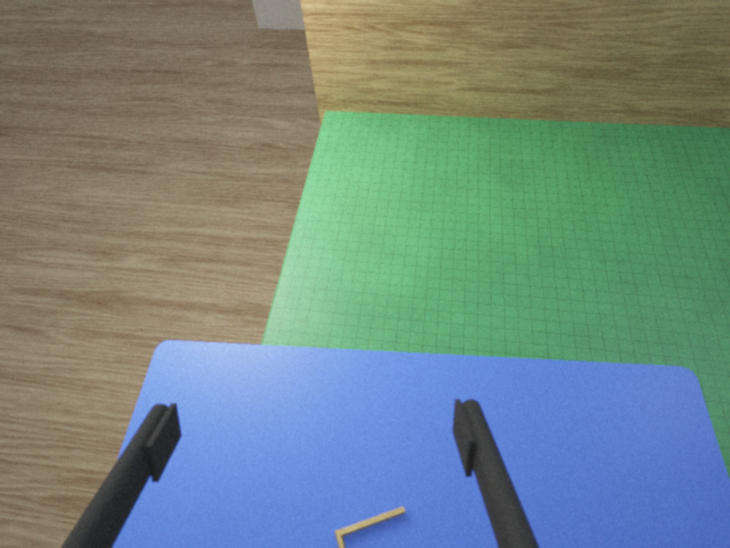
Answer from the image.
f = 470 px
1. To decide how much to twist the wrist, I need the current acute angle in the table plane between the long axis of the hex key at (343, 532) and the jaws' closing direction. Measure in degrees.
17
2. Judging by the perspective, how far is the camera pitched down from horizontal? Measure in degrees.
57
